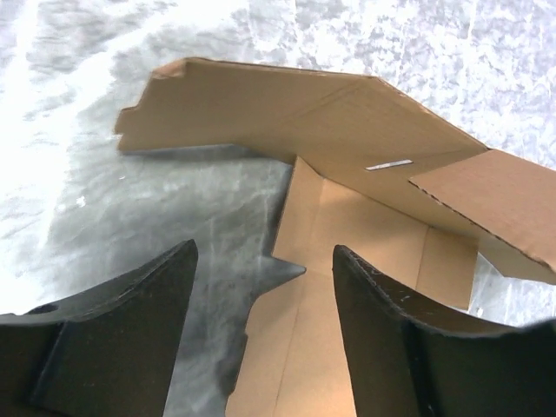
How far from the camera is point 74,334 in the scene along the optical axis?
60mm

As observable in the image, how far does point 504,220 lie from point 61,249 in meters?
0.166

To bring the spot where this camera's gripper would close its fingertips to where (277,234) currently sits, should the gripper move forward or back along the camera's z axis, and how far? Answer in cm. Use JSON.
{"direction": "forward", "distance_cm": 4.9}

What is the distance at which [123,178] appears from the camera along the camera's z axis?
158 mm

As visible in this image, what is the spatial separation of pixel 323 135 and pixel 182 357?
12.9 cm

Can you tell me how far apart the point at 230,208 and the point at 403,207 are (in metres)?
0.123

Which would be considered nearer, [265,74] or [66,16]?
[265,74]

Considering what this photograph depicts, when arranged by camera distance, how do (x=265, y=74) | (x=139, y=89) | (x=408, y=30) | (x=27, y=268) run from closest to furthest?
(x=265, y=74) → (x=27, y=268) → (x=139, y=89) → (x=408, y=30)

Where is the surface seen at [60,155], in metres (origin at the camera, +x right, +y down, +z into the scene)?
(-0.094, -0.024, 0.146)

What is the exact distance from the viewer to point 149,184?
16.4 cm

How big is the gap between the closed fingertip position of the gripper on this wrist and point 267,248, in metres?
0.047

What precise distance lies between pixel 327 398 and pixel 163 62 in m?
0.216

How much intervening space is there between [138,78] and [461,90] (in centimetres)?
26.4

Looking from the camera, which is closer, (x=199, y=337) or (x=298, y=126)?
(x=298, y=126)

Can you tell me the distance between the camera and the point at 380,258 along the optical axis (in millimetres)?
240

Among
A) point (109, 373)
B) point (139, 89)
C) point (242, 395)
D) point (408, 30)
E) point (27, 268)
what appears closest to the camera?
point (109, 373)

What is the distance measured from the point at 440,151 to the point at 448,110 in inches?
6.89

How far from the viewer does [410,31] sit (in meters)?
0.258

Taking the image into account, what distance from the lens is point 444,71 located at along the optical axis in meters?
0.279

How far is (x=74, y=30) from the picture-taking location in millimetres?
148

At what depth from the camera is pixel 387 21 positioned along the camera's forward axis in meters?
0.246

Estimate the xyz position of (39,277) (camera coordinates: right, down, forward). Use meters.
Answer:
(-0.100, 0.028, 0.142)

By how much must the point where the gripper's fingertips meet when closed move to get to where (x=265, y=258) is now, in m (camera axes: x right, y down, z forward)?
(-0.001, 0.010, 0.046)

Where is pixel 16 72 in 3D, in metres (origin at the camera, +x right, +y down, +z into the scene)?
(-0.107, -0.057, 0.138)

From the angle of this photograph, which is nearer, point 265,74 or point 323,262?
point 265,74

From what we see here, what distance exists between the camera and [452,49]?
28.5 cm

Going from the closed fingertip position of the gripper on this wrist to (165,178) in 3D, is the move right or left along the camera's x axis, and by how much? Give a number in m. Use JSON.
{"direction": "left", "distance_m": 0.049}
